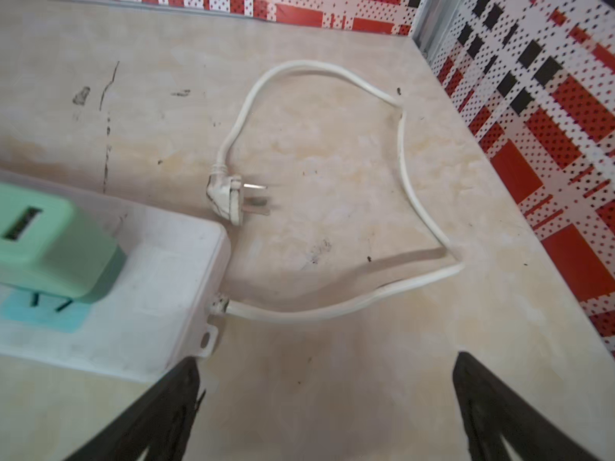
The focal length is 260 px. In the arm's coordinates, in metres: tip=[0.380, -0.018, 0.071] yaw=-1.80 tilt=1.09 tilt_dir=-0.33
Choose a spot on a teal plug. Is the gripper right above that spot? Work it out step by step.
Teal plug: at (24, 241)
Spot straight below the gripper: (300, 389)
Offset right in the picture ≈ -0.104 m
Offset up in the picture ≈ 0.030 m
Picture right, in the arm's axes = (cos(yaw), sin(yaw)) = (cos(-1.80), sin(-1.80)) = (-0.227, -0.974)
Picture up, in the arm's axes = (-sin(yaw), cos(yaw)) = (0.974, -0.227)
Move = offset right * picture right + offset up * picture up = -0.104 * (-0.227, -0.974) + 0.030 * (0.974, -0.227) = (0.053, 0.094) m
Goal = tip + move = (0.380, -0.018) + (0.053, 0.094) = (0.433, 0.076) m
Distance to move = sqrt(0.053^2 + 0.094^2) = 0.108 m
Lined up (within 0.02 m)? 0.108 >= 0.02, so no
